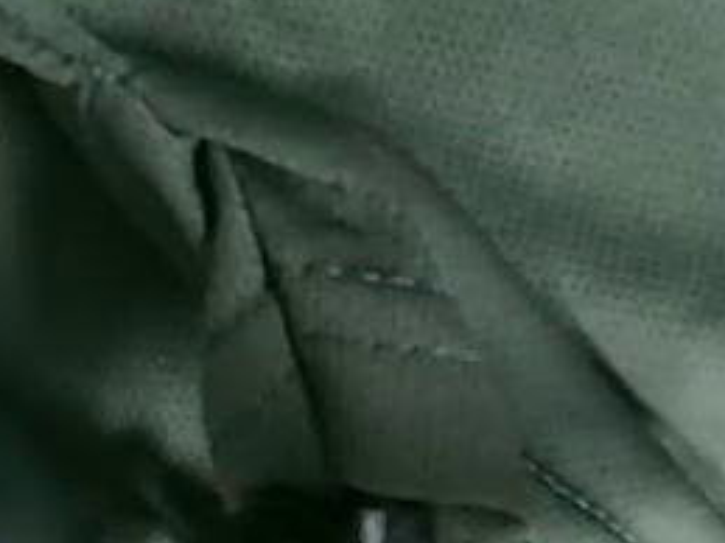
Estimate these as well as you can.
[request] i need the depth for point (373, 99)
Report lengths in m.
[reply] Approximately 0.129 meters
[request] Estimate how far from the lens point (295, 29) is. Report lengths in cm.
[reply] Approximately 12.7 centimeters
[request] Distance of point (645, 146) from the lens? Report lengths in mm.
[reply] Approximately 132 millimeters
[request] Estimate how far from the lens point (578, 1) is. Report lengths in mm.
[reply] Approximately 130 millimeters
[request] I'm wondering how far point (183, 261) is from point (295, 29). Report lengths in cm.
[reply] Approximately 2.6 centimeters
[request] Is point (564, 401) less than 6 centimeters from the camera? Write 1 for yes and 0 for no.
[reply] 0
